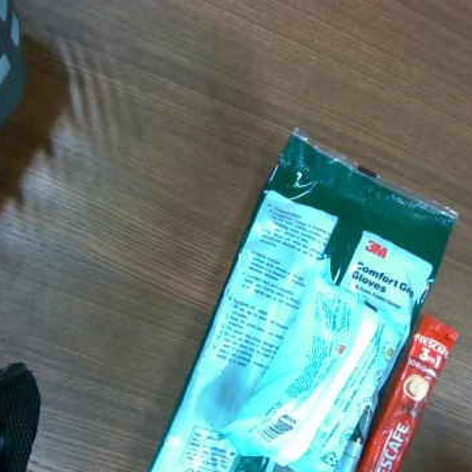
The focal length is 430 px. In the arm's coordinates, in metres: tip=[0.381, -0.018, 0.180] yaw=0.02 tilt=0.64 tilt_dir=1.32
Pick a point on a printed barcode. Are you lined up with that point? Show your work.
Printed barcode: pixel (282, 426)
Going straight down, the gripper lands at: (221, 332)
Offset right in the picture ~ 0.034 m
Offset up in the picture ~ -0.051 m
Picture right, in the arm's axes = (cos(yaw), sin(yaw)) = (cos(0.02), sin(0.02)) = (1.000, 0.020)
Picture up, in the arm's axes = (-sin(yaw), cos(yaw)) = (-0.020, 1.000)
Move = offset right * picture right + offset up * picture up = 0.034 * (1.000, 0.020) + (-0.051) * (-0.020, 1.000) = (0.035, -0.050) m
Target = tip + move = (0.381, -0.018) + (0.035, -0.050) = (0.416, -0.068) m
Length of the move = sqrt(0.035**2 + (-0.050)**2) = 0.061 m
Lined up (within 0.02 m)? 0.061 >= 0.02, so no
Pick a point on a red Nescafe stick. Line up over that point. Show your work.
Red Nescafe stick: pixel (387, 446)
Going straight down, the gripper lands at: (221, 332)
Offset right in the picture ~ 0.112 m
Offset up in the picture ~ -0.076 m
Picture right, in the arm's axes = (cos(yaw), sin(yaw)) = (cos(0.02), sin(0.02)) = (1.000, 0.020)
Picture up, in the arm's axes = (-sin(yaw), cos(yaw)) = (-0.020, 1.000)
Move = offset right * picture right + offset up * picture up = 0.112 * (1.000, 0.020) + (-0.076) * (-0.020, 1.000) = (0.114, -0.074) m
Target = tip + move = (0.381, -0.018) + (0.114, -0.074) = (0.495, -0.092) m
Length of the move = sqrt(0.114**2 + (-0.074)**2) = 0.136 m
Lined up to begin with (within 0.02 m)? 0.136 >= 0.02, so no
